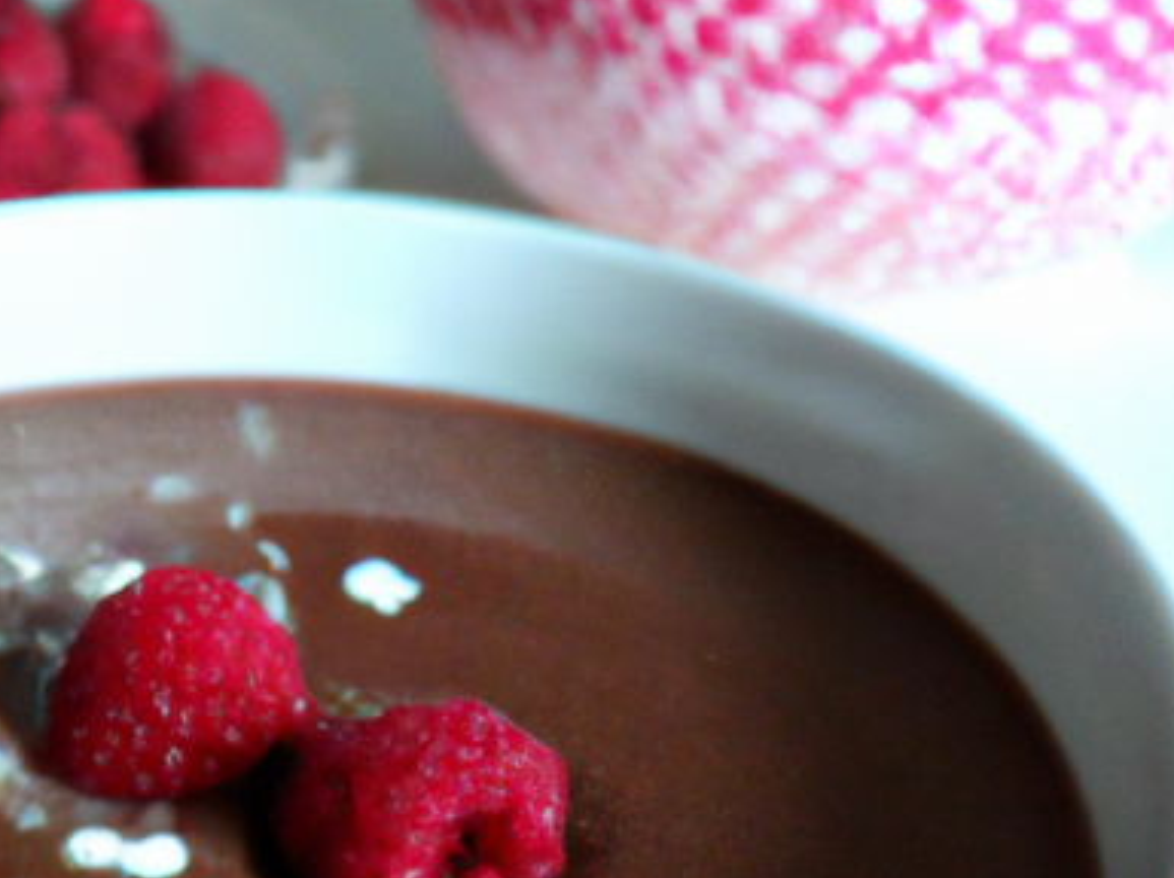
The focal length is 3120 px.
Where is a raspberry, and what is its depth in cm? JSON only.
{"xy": [422, 818], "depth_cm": 26.1}
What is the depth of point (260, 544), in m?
0.302
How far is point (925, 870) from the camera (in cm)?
26.9
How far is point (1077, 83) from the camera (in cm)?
31.2
